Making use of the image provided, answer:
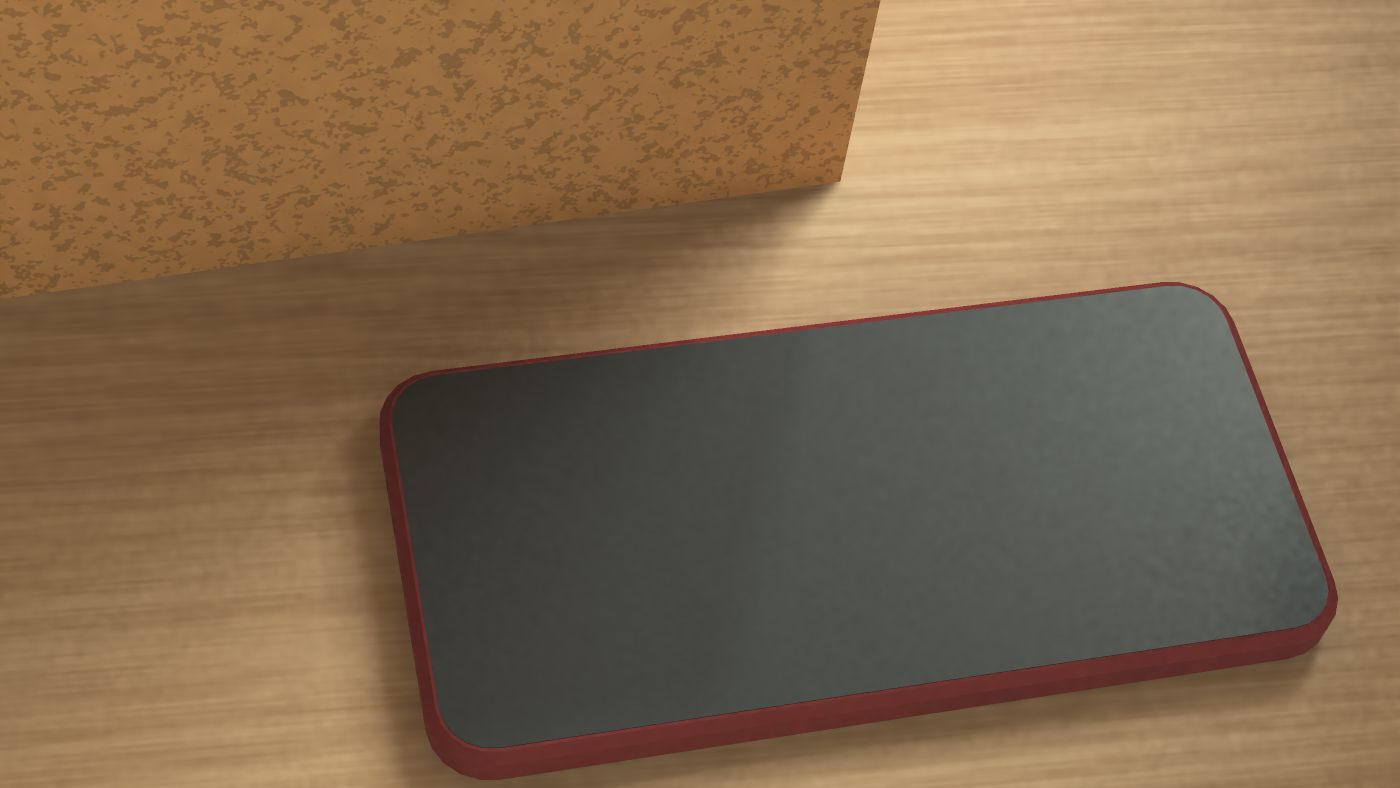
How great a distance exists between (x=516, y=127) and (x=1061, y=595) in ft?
0.37

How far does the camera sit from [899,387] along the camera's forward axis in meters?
0.39

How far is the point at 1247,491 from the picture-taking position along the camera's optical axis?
1.259 ft

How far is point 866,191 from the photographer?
0.42 m

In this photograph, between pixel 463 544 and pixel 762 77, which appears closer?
pixel 463 544

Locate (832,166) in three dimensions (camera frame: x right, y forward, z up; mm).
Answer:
(23, 417, 39)

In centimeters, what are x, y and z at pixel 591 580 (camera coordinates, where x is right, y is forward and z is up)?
(-1.6, 36.5, -2.8)

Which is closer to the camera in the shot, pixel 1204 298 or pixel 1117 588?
pixel 1117 588

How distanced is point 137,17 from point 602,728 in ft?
0.40

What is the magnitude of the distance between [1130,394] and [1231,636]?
0.146ft

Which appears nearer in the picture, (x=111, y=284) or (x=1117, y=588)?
(x=1117, y=588)

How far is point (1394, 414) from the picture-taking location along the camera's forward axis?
40.5 centimetres

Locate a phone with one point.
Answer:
(840,526)

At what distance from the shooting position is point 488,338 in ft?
1.30

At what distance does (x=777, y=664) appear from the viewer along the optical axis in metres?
0.36

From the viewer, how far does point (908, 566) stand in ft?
1.22

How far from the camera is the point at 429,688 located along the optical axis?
353 millimetres

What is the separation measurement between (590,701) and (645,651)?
1.2 cm
